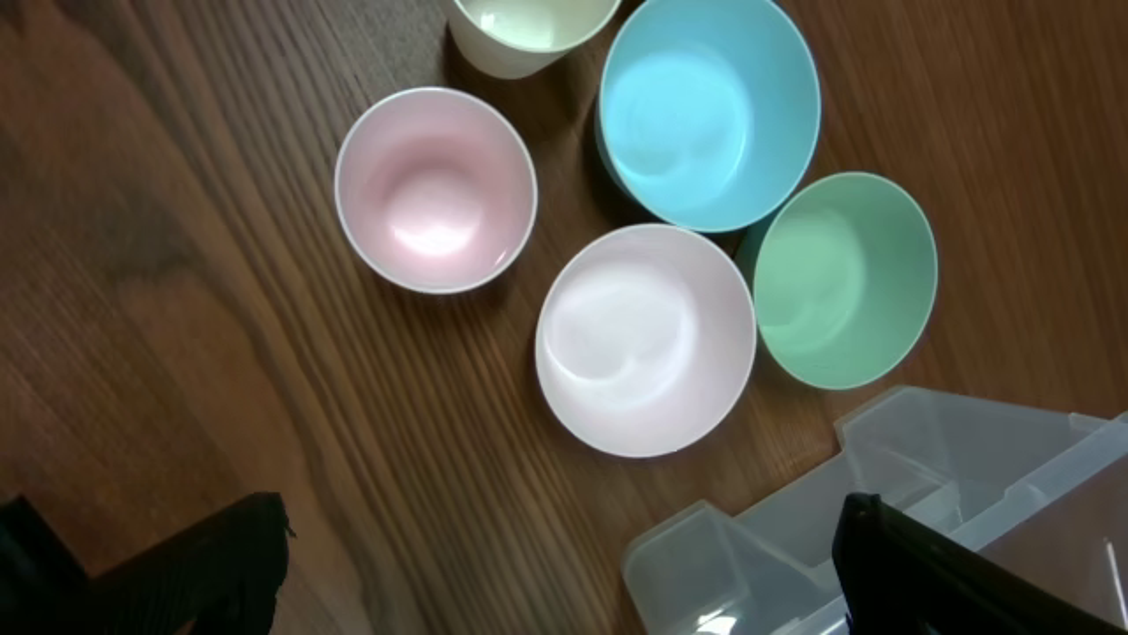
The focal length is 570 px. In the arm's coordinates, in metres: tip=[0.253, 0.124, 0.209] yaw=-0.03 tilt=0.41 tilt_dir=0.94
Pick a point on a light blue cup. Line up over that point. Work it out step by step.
Light blue cup: at (711, 108)
Where the gripper would land: (465, 331)
Offset right in the picture ~ 0.138 m
Offset up in the picture ~ 0.125 m
Picture right, in the arm's axes = (cos(yaw), sin(yaw)) = (cos(-0.03), sin(-0.03)) = (1.000, -0.030)
Picture up, in the arm's axes = (-sin(yaw), cos(yaw)) = (0.030, 1.000)
Move = offset right * picture right + offset up * picture up = 0.138 * (1.000, -0.030) + 0.125 * (0.030, 1.000) = (0.142, 0.121) m
New position = tip + move = (0.253, 0.124) + (0.142, 0.121) = (0.395, 0.245) m
Distance to move = sqrt(0.142**2 + 0.121**2) = 0.187 m
Lined up before the move (within 0.02 m)? 0.187 >= 0.02, so no
